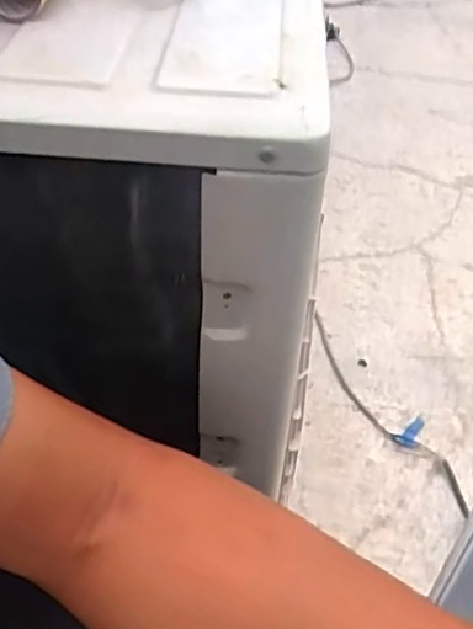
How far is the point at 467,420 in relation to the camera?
3.610ft

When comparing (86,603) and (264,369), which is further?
(264,369)

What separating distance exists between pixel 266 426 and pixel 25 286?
0.607ft

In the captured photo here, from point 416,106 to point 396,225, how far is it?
1.833 feet

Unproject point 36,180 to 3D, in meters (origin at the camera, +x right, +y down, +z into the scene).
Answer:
(-0.107, -0.072, 0.378)

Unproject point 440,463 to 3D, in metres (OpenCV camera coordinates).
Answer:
(0.289, 0.211, 1.028)

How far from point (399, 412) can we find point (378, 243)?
43.6 centimetres

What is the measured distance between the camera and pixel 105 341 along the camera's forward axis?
459mm

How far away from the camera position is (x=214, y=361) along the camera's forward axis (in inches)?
18.02

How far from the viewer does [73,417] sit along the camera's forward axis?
35.1cm

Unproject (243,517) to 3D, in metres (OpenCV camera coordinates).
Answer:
(0.003, 0.093, 0.335)

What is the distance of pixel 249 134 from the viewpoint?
34.1 cm

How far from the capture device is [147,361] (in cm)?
46.8

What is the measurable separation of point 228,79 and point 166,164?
6.1 cm

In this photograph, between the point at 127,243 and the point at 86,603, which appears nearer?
the point at 86,603

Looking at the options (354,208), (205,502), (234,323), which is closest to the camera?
(205,502)

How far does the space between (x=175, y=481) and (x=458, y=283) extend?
1148 millimetres

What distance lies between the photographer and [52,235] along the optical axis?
0.41 meters

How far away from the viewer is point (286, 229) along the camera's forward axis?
1.253 feet

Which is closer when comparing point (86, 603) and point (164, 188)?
point (86, 603)

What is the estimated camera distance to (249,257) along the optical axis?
401mm

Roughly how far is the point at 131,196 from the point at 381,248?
1.09 m

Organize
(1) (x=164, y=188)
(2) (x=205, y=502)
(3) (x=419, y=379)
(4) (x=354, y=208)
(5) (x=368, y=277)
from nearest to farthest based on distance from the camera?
1. (2) (x=205, y=502)
2. (1) (x=164, y=188)
3. (3) (x=419, y=379)
4. (5) (x=368, y=277)
5. (4) (x=354, y=208)
